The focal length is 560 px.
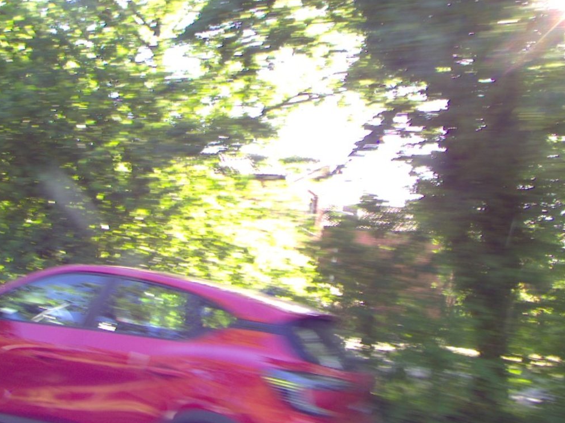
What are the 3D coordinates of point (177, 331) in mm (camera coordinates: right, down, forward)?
(-734, 803, 3824)

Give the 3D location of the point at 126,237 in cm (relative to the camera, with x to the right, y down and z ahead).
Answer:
(-258, 41, 905)

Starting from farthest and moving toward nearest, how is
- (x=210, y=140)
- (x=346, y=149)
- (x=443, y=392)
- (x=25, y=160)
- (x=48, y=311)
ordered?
(x=25, y=160) > (x=210, y=140) > (x=443, y=392) > (x=346, y=149) > (x=48, y=311)

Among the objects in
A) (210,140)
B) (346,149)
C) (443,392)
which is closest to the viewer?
(346,149)

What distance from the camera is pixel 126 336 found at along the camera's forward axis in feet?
11.4

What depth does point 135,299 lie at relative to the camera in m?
3.76

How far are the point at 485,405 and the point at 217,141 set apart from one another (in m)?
4.44

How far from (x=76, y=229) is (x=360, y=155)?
4424mm

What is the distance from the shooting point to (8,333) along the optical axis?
373 centimetres

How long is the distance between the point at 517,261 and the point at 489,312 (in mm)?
699

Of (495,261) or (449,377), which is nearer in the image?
(449,377)

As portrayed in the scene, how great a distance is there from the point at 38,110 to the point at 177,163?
2.05 meters

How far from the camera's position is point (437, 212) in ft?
24.0

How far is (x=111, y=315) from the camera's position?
3.52m

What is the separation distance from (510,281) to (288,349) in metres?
4.48

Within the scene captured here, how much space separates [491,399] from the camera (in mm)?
7271

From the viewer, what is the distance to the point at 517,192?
7.54 metres

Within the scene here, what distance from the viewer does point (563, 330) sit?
895 centimetres

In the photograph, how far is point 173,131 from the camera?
7257 millimetres

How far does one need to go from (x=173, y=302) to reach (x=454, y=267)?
3.91 meters

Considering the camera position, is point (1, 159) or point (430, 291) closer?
point (430, 291)

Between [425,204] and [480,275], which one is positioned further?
[480,275]

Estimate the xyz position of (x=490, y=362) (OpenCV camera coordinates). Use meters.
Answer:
(2.25, 1.62, 6.46)
